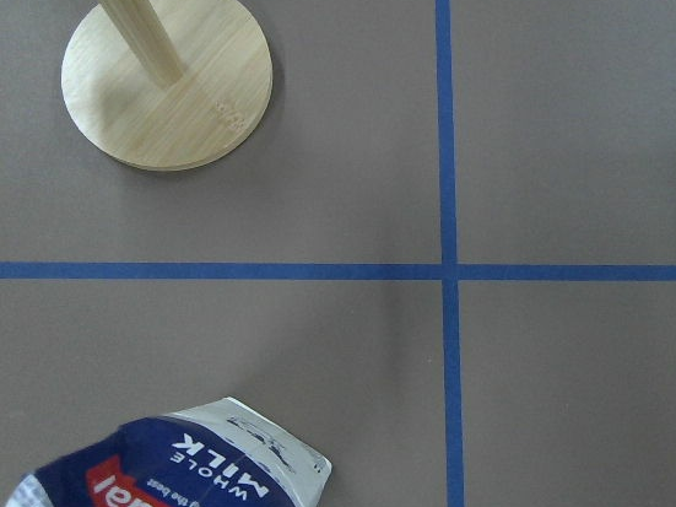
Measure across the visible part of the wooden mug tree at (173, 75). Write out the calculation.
Physical span ≈ 13.1 cm
Endpoints: (64, 59), (269, 89)
Apparent span = √((269 - 64)² + (89 - 59)²) = 207 px
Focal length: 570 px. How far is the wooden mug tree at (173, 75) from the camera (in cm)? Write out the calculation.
Distance from the camera = focal length × physical span / apparent span = 570 × 13.1 / 207 = 36.1 cm
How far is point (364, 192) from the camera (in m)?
0.360
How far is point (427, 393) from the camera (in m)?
0.340
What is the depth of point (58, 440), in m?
0.329
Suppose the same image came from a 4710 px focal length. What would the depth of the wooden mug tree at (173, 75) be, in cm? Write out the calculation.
Distance from the camera = focal length × physical span / apparent span = 4710 × 13.1 / 207 = 298.1 cm
